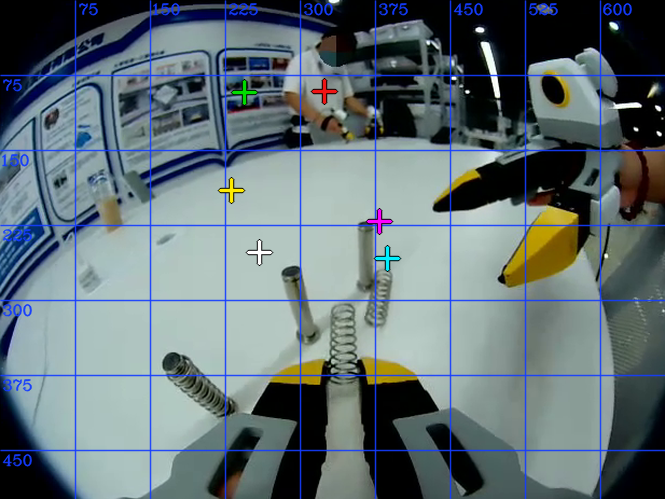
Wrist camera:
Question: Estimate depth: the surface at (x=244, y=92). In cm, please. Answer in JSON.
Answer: {"estimate_cm": 175.2}

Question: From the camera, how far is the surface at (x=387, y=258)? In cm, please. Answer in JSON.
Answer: {"estimate_cm": 22.7}

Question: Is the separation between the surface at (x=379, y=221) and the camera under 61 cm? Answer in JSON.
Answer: {"estimate": true}

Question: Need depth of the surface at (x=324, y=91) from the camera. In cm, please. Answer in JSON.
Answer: {"estimate_cm": 115.6}

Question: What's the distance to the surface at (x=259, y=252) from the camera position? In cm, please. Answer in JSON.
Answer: {"estimate_cm": 25.7}

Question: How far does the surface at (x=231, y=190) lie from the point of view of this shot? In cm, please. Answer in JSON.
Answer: {"estimate_cm": 53.9}

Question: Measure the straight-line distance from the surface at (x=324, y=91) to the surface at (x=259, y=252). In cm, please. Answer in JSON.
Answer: {"estimate_cm": 132.5}

